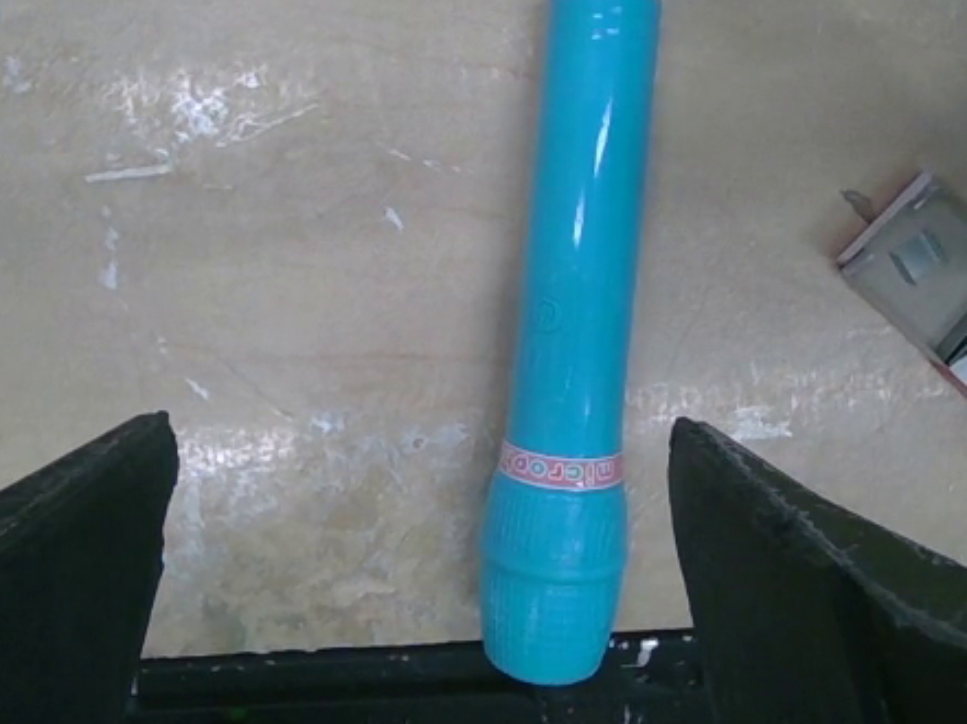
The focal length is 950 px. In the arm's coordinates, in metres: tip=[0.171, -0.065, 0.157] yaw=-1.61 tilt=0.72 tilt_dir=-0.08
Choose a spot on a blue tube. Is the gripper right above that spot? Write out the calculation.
Blue tube: at (558, 492)
Where the gripper would land: (428, 301)
Offset right in the image ~ 0.037 m
Offset up in the image ~ -0.049 m
Image right, in the arm's axes = (cos(yaw), sin(yaw)) = (cos(-1.61), sin(-1.61)) = (-0.039, -0.999)
Image up, in the arm's axes = (-sin(yaw), cos(yaw)) = (0.999, -0.039)
Move = offset right * image right + offset up * image up = 0.037 * (-0.039, -0.999) + (-0.049) * (0.999, -0.039) = (-0.050, -0.035) m
Goal = tip + move = (0.171, -0.065) + (-0.050, -0.035) = (0.121, -0.100) m
Length of the move = sqrt((-0.050)**2 + (-0.035)**2) = 0.061 m
Lined up (within 0.02 m)? 0.061 >= 0.02, so no
